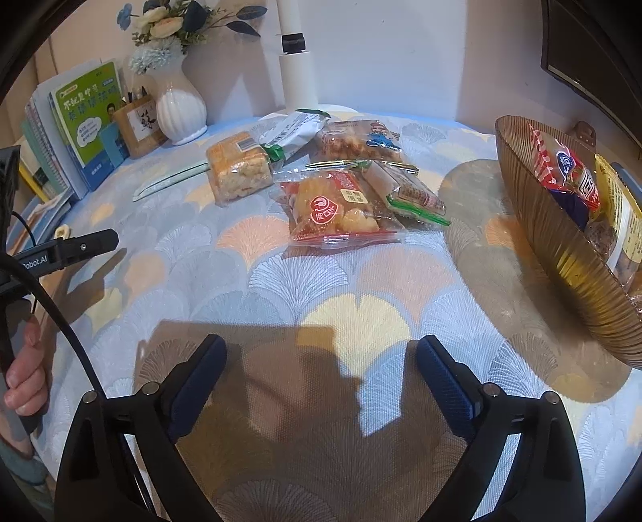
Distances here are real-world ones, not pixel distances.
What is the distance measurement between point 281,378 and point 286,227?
0.10 metres

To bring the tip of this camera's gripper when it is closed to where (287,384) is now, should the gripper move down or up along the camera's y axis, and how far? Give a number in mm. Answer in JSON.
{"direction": "down", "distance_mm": 18}

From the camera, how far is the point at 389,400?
0.319ft

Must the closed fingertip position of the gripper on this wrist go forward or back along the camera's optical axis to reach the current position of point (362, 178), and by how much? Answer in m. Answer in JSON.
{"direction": "forward", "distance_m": 0.025}

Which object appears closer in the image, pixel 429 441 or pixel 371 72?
pixel 429 441

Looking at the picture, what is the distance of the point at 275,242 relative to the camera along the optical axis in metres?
0.16

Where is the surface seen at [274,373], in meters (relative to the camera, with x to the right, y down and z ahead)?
(-0.021, 0.051, 0.110)

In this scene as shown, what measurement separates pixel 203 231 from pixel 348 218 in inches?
4.53

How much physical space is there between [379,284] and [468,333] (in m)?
0.06

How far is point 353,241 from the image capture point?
147mm

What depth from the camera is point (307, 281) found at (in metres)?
0.14

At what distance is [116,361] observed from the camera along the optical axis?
0.371 feet

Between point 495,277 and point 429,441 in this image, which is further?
point 495,277

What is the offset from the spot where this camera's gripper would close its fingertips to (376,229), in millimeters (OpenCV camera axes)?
(33, -59, 13)

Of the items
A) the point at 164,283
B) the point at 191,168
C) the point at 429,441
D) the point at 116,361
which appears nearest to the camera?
the point at 429,441

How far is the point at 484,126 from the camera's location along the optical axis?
0.31 metres

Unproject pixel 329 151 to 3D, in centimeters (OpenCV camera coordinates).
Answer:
(0.8, -9.8, 19.2)

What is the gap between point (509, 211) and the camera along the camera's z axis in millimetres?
163

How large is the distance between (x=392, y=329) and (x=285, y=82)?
34.3cm

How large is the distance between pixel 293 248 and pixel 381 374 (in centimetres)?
9.4

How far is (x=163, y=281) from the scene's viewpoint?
15.2cm

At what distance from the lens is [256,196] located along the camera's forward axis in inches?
7.85

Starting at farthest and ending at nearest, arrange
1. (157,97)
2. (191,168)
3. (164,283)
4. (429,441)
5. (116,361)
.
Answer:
1. (157,97)
2. (191,168)
3. (164,283)
4. (116,361)
5. (429,441)

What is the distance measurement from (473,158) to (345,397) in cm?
27.0

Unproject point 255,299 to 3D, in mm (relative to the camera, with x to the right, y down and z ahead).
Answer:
(-36, 18, 137)

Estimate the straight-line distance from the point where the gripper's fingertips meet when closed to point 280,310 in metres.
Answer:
0.03
